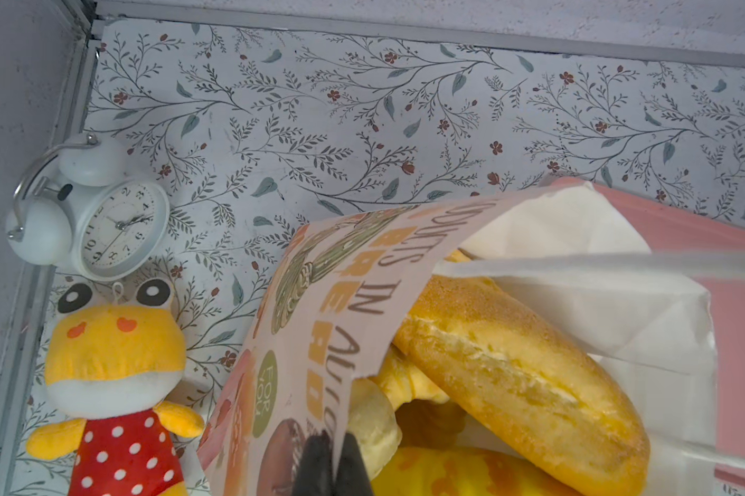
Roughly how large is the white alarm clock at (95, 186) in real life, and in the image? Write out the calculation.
True span ≈ 10.9 cm
Endpoints: (73, 271), (109, 137)
Span in pixels = √((109 - 73)² + (271 - 137)²) = 139 px
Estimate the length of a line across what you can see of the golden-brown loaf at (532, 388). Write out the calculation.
True span ≈ 5.0 cm
Endpoints: (496, 435), (570, 341)
Span in pixels = √((570 - 496)² + (435 - 341)²) = 120 px
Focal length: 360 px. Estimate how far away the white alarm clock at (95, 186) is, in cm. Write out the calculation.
Depth = focal length × true span / span in pixels = 360 × 10.9 / 139 = 28.2 cm
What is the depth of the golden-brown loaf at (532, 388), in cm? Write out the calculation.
Depth = focal length × true span / span in pixels = 360 × 5.0 / 120 = 15.0 cm
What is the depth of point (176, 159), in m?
0.419
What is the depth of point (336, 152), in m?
0.433
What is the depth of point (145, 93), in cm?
43.5
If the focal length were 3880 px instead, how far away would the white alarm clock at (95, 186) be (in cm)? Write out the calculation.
Depth = focal length × true span / span in pixels = 3880 × 10.9 / 139 = 304.3 cm
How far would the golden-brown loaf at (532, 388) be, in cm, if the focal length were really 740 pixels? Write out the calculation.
Depth = focal length × true span / span in pixels = 740 × 5.0 / 120 = 30.8 cm
